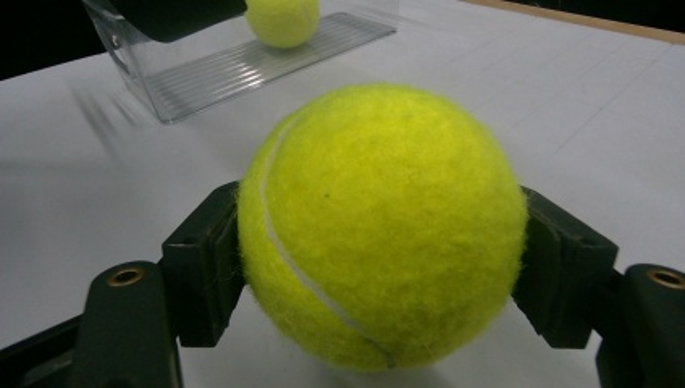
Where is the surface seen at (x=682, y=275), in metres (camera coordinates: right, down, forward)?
(0.064, 0.015, 0.066)

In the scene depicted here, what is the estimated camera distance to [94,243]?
6.63 inches

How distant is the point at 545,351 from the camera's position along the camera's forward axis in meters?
0.12

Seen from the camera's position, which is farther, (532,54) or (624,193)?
(532,54)

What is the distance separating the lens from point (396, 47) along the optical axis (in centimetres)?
32.8

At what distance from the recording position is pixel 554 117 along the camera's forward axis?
0.23 metres

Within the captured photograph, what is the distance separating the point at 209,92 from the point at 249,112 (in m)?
0.04

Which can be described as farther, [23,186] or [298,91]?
[298,91]

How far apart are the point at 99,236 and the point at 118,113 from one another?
12.8 cm

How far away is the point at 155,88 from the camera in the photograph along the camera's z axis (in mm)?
247

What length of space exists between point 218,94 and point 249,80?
30mm

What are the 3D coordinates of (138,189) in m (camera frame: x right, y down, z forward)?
(-0.114, -0.002, 0.196)

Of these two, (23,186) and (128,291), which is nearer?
(128,291)

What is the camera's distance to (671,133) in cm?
21.0

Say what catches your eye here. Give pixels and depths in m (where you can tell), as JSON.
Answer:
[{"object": "ball", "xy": [380, 219], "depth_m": 0.050}, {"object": "clear tray", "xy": [243, 68]}]

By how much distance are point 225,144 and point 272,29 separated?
12.5cm

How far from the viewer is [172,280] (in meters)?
0.07

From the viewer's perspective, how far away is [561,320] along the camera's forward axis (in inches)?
2.62
